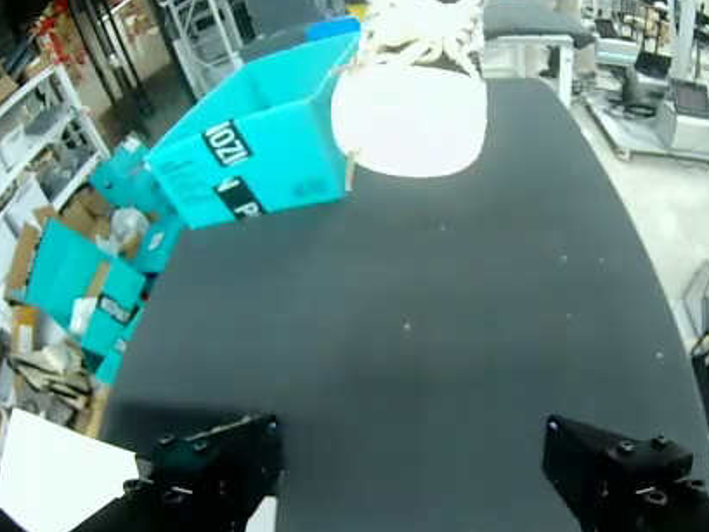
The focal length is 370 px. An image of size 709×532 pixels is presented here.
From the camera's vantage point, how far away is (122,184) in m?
1.778

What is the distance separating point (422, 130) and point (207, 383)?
1.117 ft

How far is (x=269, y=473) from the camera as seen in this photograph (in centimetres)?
9.2

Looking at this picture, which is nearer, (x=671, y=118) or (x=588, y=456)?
(x=588, y=456)

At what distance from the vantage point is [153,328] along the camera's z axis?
1.509 feet

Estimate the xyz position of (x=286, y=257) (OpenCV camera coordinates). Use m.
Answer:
(-0.086, -0.012, 0.464)

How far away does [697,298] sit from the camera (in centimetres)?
72.1

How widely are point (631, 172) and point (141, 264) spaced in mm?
2460

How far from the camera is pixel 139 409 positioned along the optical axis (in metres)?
0.375

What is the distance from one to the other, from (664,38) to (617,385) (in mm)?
3662

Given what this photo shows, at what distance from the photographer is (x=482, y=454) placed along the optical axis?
0.247 metres

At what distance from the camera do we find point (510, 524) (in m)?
0.202

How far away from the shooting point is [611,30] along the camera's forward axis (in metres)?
2.020

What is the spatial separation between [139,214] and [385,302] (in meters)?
1.998

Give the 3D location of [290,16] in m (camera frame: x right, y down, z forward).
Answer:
(-0.362, -1.221, 1.479)

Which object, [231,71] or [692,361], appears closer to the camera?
[692,361]

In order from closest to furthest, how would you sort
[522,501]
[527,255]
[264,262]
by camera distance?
[522,501] → [527,255] → [264,262]

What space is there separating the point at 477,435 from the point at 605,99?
241.2 cm

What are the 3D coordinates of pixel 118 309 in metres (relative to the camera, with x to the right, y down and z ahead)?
(-0.883, 0.136, 1.150)

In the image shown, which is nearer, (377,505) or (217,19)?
(377,505)

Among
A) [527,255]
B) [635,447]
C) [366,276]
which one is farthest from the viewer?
[366,276]

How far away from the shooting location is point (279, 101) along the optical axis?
800 millimetres

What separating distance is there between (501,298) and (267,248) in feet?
1.009
